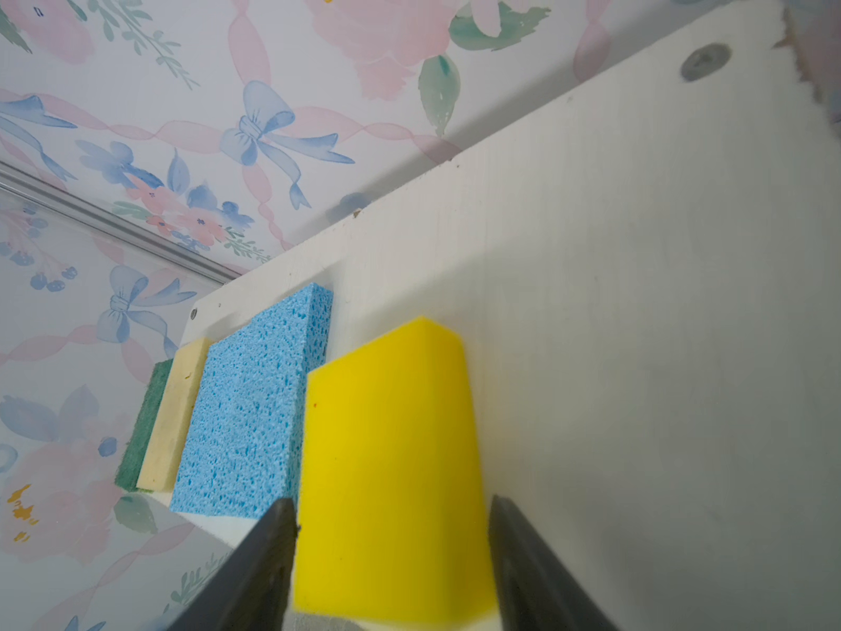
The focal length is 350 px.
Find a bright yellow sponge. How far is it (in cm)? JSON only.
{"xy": [391, 548], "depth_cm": 10.2}
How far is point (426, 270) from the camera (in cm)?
17.2
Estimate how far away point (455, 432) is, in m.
0.116
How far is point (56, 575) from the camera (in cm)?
54.4
